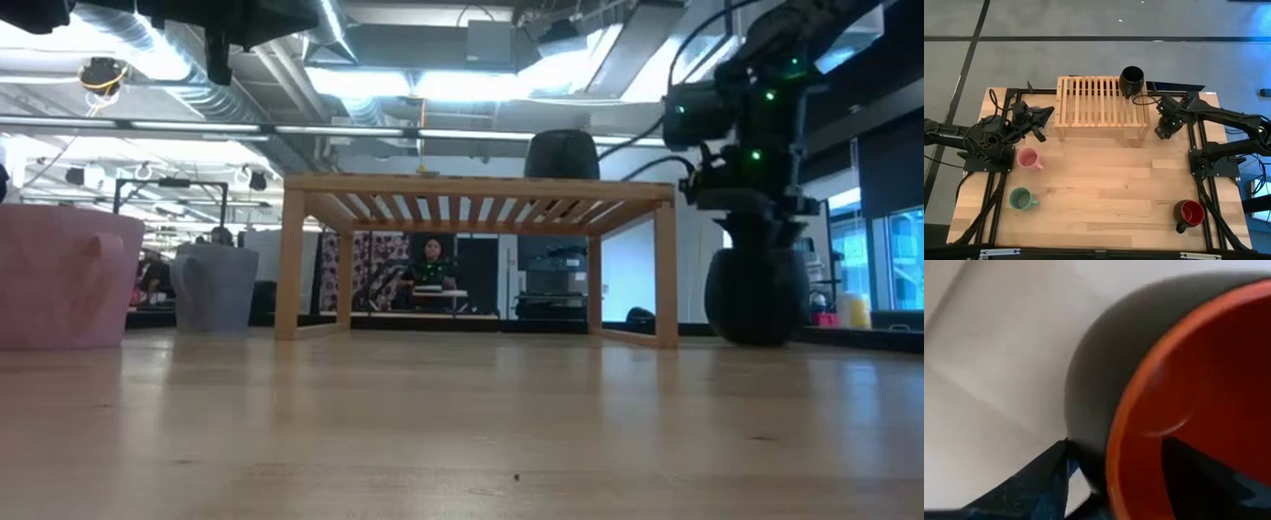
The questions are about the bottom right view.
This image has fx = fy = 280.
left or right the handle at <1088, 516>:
Left.
